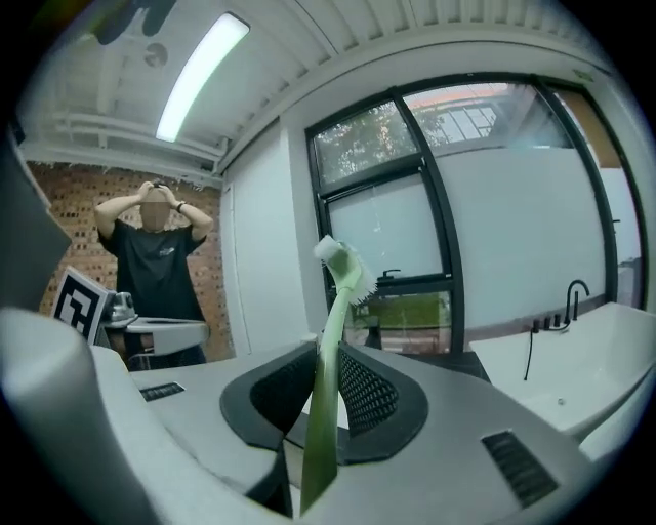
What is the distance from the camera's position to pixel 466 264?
996mm

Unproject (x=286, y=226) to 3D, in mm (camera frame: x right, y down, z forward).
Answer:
(-362, -326, 1401)

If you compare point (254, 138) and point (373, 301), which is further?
point (254, 138)

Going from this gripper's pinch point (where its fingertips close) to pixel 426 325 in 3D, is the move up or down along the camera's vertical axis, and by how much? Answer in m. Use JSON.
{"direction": "down", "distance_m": 0.504}

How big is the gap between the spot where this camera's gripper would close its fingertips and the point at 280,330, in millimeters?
1596

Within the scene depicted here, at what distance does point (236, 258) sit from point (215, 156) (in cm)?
148.8

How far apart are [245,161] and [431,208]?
234.0cm

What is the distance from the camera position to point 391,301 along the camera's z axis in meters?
1.316

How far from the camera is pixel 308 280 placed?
1.354 m

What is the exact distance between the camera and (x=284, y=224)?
142.0 cm

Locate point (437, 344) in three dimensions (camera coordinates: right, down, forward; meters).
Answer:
(0.976, 0.725, 1.099)

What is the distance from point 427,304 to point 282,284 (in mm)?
1318

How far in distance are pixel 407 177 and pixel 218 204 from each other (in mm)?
2651

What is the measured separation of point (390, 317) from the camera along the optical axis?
132.1 centimetres

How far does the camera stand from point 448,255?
104.2cm

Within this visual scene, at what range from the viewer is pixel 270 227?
1535mm

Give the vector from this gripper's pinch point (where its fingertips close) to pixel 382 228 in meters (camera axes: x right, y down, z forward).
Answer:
(0.525, -0.353, 1.237)

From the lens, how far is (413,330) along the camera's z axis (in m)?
1.209

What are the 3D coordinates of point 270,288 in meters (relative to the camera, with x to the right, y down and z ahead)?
(-0.574, 0.284, 1.549)

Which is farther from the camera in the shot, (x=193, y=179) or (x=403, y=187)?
(x=193, y=179)

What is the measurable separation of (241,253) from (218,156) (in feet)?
4.748

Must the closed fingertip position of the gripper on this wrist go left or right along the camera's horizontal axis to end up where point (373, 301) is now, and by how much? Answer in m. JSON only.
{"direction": "right", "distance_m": 0.457}

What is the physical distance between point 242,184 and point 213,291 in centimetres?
162.2

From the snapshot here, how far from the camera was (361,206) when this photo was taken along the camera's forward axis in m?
1.439

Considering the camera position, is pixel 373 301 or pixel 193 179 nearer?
pixel 373 301
